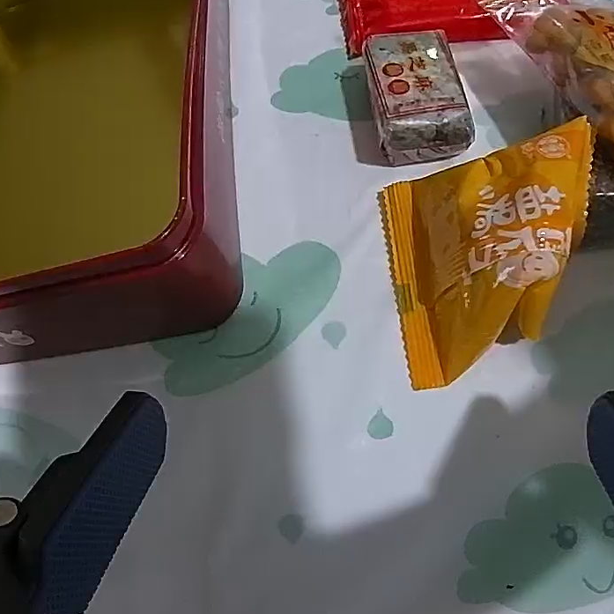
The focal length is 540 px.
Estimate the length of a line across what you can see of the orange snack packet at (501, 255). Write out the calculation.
Physical span ≈ 5.5 cm
Opposite edges: (467, 162), (532, 339)
Span in the image = √((532 - 467)² + (339 - 162)²) = 189 px
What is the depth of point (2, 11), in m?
0.257
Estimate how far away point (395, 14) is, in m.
0.216
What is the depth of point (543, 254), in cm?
13.0
